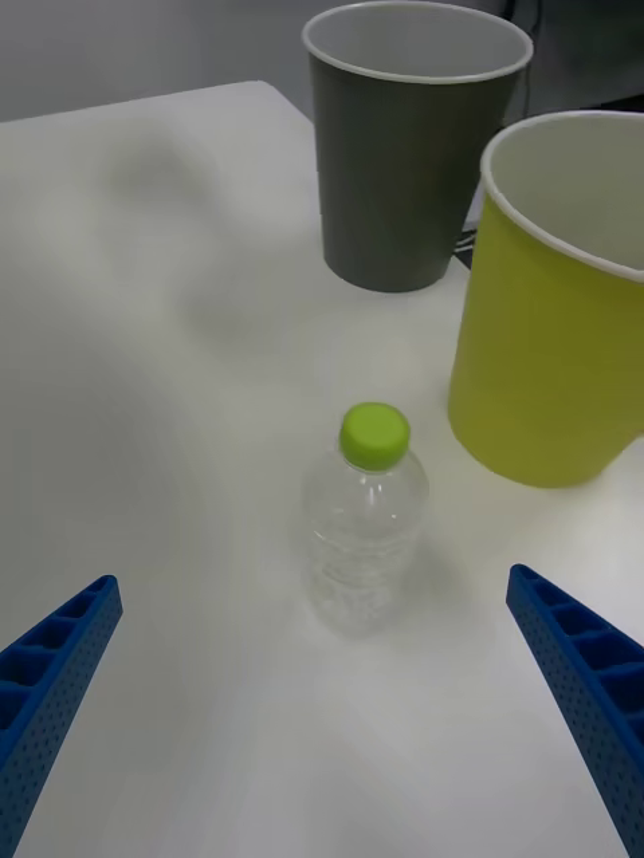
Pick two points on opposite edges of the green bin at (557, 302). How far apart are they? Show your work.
Physical size: about 28.6 cm
Edges: (546, 115), (546, 487)
Size in the image = 487 - 115 = 372 px
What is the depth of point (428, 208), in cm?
52.1
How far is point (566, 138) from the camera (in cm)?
38.5
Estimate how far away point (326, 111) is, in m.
0.482
